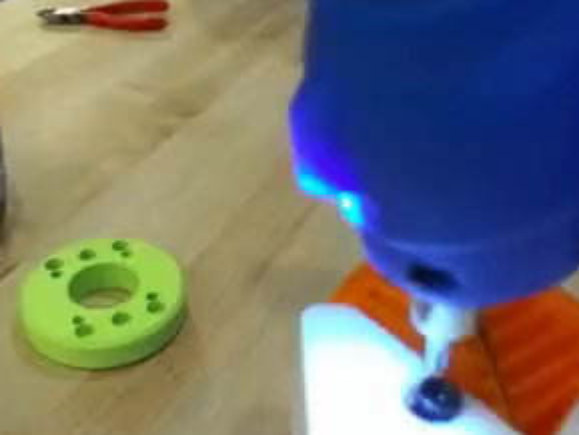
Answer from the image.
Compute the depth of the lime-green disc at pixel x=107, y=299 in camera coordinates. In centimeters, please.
From the viewpoint of this photo, the lime-green disc at pixel x=107, y=299 is 40.8 centimeters away.
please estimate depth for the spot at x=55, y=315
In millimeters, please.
The distance from the camera to the spot at x=55, y=315 is 373 millimeters.
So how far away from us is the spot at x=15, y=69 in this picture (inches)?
The spot at x=15, y=69 sits 25.8 inches from the camera.
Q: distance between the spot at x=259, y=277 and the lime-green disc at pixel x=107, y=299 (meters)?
The 3D distance between the spot at x=259, y=277 and the lime-green disc at pixel x=107, y=299 comes to 0.090 meters.
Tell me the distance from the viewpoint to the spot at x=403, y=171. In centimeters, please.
Seen from the camera, the spot at x=403, y=171 lies at a depth of 8.4 centimeters.
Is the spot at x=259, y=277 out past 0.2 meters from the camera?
Yes
